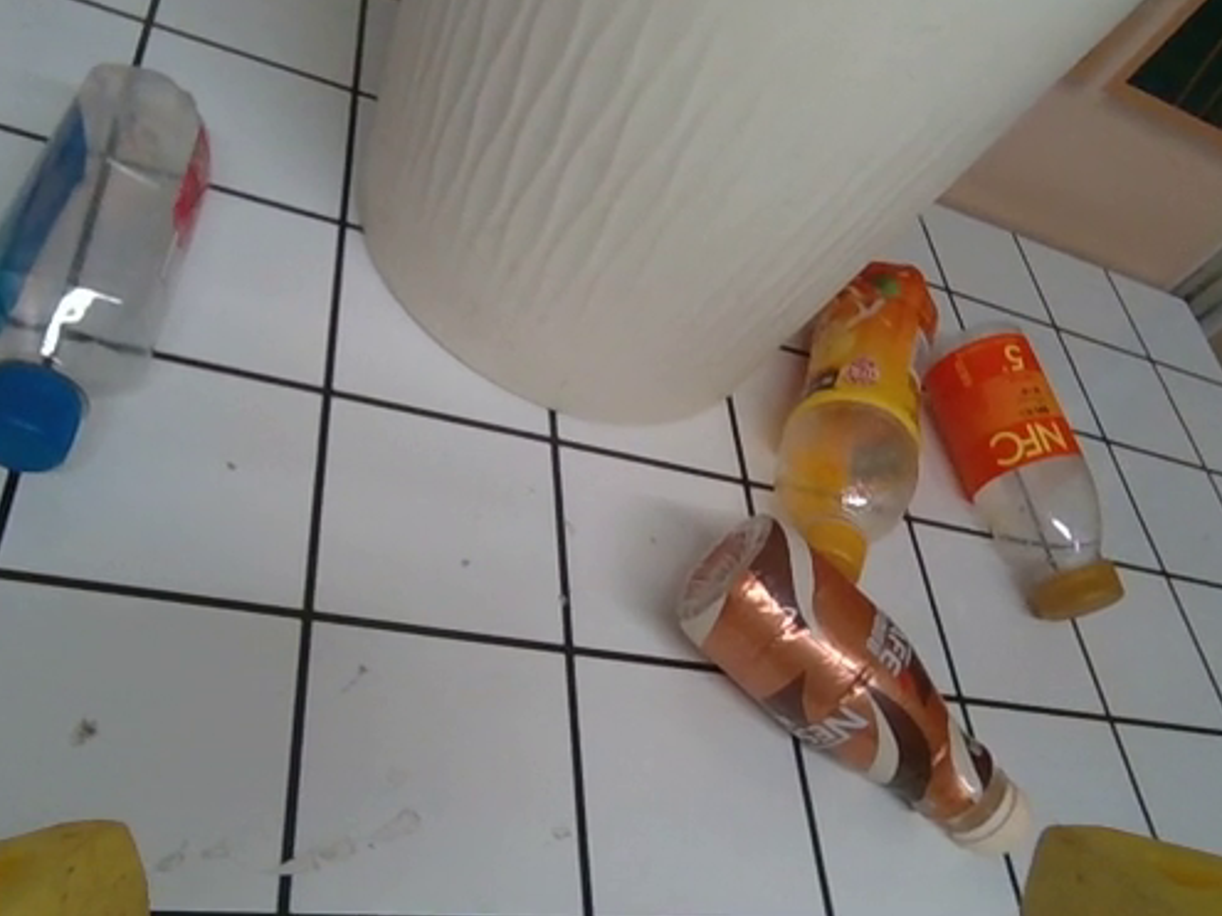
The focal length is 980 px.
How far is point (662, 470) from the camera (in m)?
0.449
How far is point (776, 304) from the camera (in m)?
0.390
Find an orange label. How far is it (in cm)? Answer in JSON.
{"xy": [1020, 453], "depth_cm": 49.6}
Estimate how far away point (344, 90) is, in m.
0.495
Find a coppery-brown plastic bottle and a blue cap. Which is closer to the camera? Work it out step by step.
Coppery-brown plastic bottle: at (847, 685), depth ≈ 35.9 cm
Blue cap: at (25, 418), depth ≈ 29.3 cm
Depths: 29.3 < 35.9
Closer to the camera: blue cap
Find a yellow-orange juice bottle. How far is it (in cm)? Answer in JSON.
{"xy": [855, 413], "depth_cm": 44.4}
